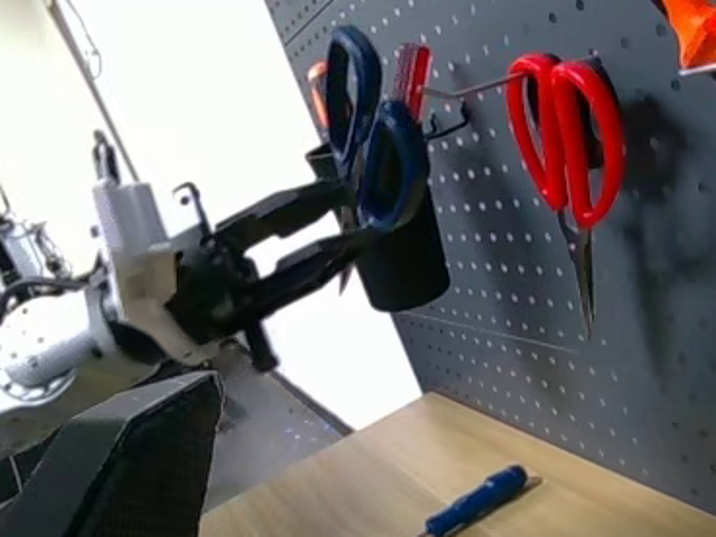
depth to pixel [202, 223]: 39 centimeters
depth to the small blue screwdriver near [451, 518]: 55 centimeters
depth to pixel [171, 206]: 40 centimeters
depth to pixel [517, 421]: 66 centimeters
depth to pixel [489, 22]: 44 centimeters
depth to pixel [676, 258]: 37 centimeters
